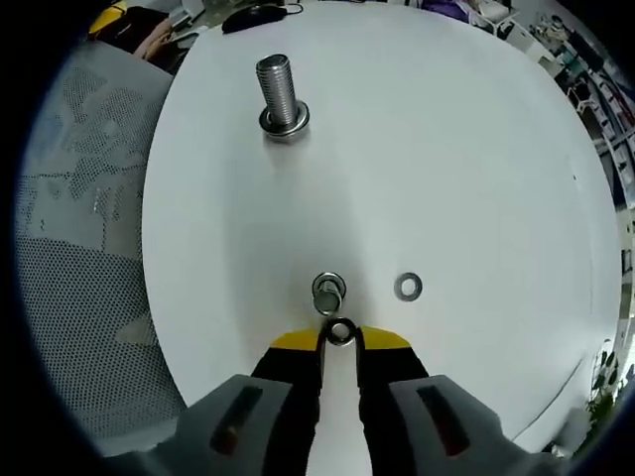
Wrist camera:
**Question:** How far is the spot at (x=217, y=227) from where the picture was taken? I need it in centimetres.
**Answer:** approx. 13.3 cm

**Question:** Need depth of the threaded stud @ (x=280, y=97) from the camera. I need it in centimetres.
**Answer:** approx. 10.5 cm

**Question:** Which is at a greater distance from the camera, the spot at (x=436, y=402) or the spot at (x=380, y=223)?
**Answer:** the spot at (x=380, y=223)

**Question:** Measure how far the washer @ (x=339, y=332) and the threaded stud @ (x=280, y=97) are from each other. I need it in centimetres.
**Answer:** approx. 15.0 cm

